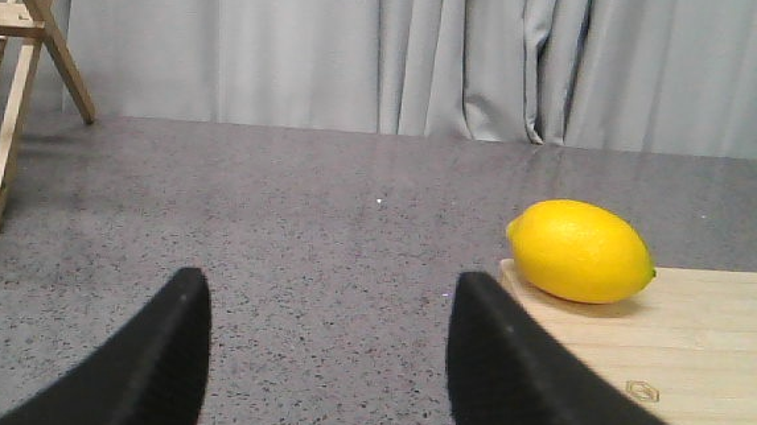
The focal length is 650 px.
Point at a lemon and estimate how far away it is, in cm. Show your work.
Position in the image: (576, 248)
Edge pixels: (565, 297), (596, 205)
Span in pixels = √((596 - 565)² + (297 - 205)²) = 97 px
True span ≈ 6.2 cm
Depth = focal length · true span / span in pixels = 650 · 6.2 / 97 = 41.5 cm
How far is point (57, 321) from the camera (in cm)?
39.4
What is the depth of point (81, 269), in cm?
45.1
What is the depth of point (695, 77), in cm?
82.6
